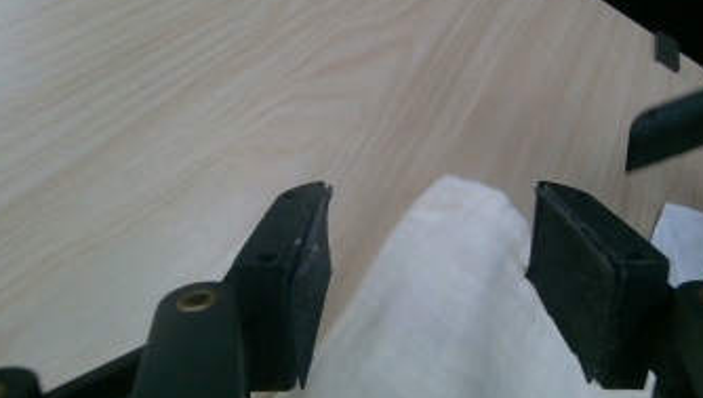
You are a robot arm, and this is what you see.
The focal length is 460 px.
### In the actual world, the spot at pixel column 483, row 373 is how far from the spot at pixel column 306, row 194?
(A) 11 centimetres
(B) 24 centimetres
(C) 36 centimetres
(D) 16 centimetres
A

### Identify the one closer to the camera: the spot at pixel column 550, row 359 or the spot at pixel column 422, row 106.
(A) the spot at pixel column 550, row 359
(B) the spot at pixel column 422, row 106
A

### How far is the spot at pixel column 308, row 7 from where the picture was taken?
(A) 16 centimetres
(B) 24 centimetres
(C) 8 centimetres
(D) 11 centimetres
B

